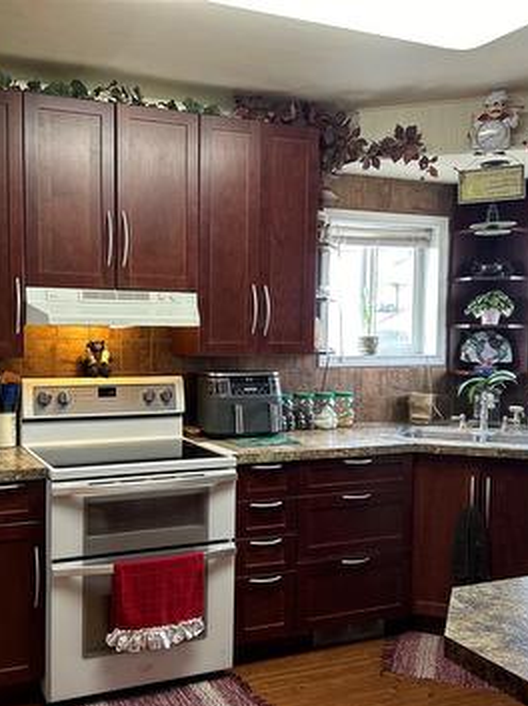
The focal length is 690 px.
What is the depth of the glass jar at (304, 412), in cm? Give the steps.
Endpoints: (303, 391), (302, 429)
Physical span ≈ 19.9 cm
Span in pixels = √((303 − 302)² + (429 − 391)²) = 38 px
Distance from the camera = focal length × physical span ÷ span in pixels = 690 × 19.9 ÷ 38 = 361.3 cm
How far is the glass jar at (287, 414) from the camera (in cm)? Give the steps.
Endpoints: (287, 392), (288, 432)
Physical span ≈ 20.5 cm
Span in pixels = √((288 − 287)² + (432 − 392)²) = 40 px
Distance from the camera = focal length × physical span ÷ span in pixels = 690 × 20.5 ÷ 40 = 353.6 cm
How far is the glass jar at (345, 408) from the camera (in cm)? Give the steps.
Endpoints: (343, 390), (345, 427)
Physical span ≈ 19.7 cm
Span in pixels = √((345 − 343)² + (427 − 390)²) = 37 px
Distance from the camera = focal length × physical span ÷ span in pixels = 690 × 19.7 ÷ 37 = 367.4 cm
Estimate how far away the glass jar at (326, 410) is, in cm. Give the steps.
Endpoints: (325, 391), (325, 429)
Physical span ≈ 20.0 cm
Span in pixels = 429 − 391 = 38 px
Distance from the camera = focal length × physical span ÷ span in pixels = 690 × 20.0 ÷ 38 = 363.2 cm
